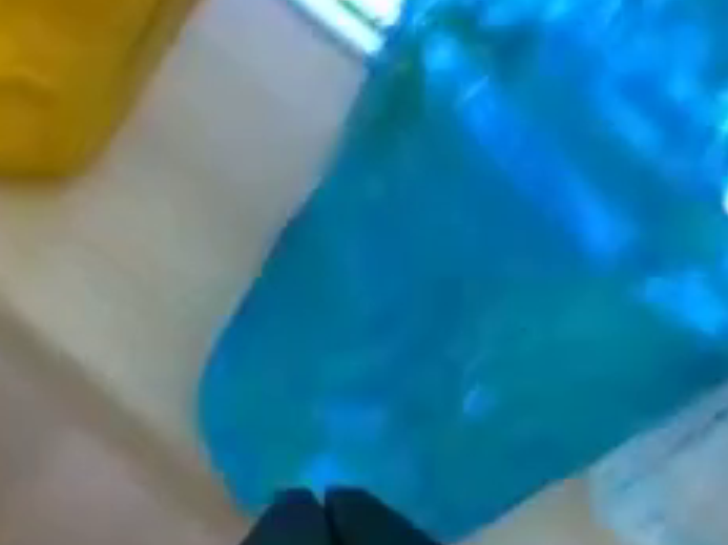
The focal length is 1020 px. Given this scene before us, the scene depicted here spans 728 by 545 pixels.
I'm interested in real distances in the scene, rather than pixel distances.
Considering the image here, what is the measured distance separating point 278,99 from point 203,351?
0.366 ft

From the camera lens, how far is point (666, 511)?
0.24 meters

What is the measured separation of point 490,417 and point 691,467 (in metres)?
0.10

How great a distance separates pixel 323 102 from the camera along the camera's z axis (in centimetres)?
29.7

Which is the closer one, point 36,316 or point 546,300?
point 546,300

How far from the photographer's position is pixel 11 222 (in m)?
0.18

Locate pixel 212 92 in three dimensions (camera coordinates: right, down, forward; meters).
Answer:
(-0.039, -0.045, 0.260)

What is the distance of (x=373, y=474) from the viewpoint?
0.534 feet

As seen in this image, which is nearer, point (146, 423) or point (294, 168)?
point (146, 423)

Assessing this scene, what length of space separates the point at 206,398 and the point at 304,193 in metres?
0.09

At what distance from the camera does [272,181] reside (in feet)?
0.81

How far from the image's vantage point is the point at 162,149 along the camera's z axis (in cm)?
22.7

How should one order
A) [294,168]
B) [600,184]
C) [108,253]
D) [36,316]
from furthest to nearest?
[294,168] > [108,253] > [36,316] > [600,184]

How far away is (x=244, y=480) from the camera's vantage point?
0.557 feet

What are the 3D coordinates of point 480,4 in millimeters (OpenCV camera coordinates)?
(16, -37, 151)

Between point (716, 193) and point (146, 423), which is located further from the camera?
point (146, 423)

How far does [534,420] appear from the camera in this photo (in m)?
0.15

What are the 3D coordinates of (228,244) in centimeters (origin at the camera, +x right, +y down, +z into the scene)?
(-2.9, -0.6, 21.8)

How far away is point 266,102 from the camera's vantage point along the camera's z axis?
275 mm

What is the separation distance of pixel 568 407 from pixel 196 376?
0.221ft

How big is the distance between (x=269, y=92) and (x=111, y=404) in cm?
12.9

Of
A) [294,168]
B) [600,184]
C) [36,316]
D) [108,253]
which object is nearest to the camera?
[600,184]

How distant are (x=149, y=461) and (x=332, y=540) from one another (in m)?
0.09
